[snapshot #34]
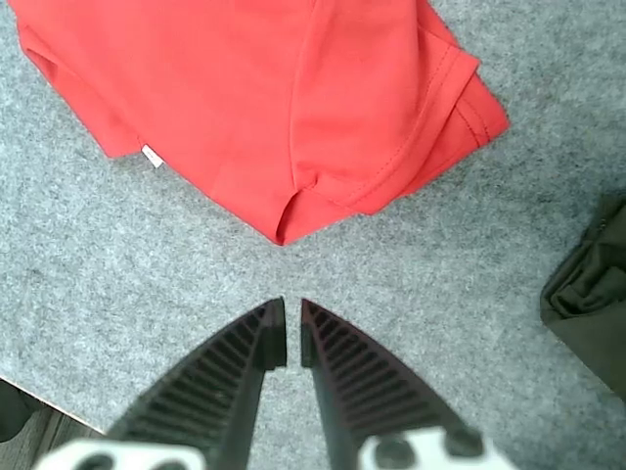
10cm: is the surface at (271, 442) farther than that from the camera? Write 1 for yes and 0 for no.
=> 1
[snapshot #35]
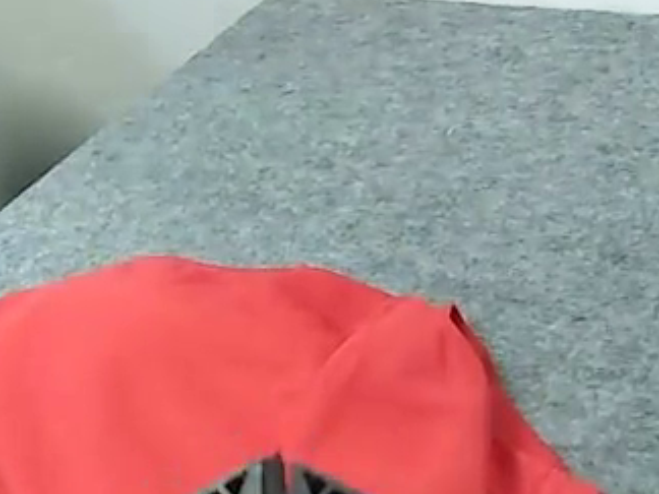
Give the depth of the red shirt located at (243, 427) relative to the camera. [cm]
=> 27.7cm
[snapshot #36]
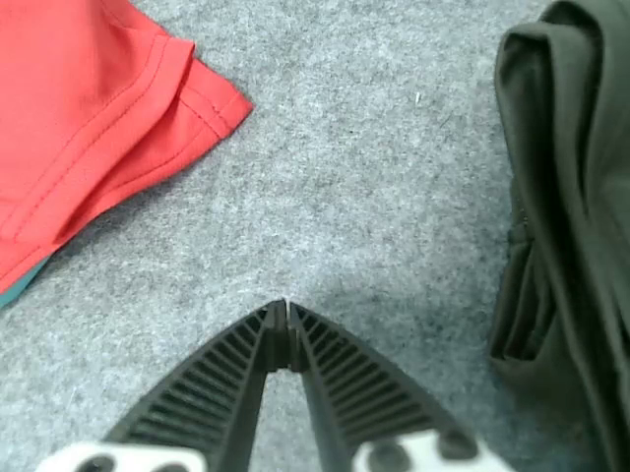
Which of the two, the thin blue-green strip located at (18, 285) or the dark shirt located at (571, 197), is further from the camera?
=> The thin blue-green strip
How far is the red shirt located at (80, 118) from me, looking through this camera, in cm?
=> 15.5cm
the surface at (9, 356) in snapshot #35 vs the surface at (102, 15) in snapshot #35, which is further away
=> The surface at (102, 15) in snapshot #35
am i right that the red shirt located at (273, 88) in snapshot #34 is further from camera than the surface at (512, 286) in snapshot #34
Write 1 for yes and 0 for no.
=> 0
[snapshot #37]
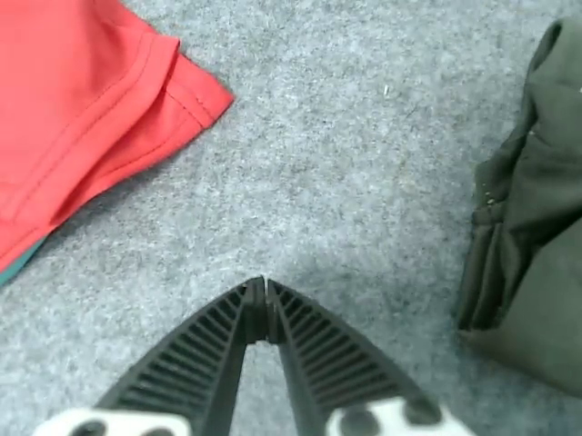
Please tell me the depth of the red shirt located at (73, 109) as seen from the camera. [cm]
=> 15.0cm
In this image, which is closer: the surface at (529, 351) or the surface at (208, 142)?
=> The surface at (529, 351)
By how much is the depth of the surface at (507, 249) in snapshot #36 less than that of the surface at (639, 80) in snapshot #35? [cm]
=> 30.4cm
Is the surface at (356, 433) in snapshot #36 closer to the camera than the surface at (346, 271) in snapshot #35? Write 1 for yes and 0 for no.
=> 1
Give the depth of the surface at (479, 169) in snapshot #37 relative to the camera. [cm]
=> 15.7cm
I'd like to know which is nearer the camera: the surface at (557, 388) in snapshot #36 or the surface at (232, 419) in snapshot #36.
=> The surface at (232, 419) in snapshot #36
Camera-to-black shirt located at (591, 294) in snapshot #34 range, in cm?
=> 23.1cm
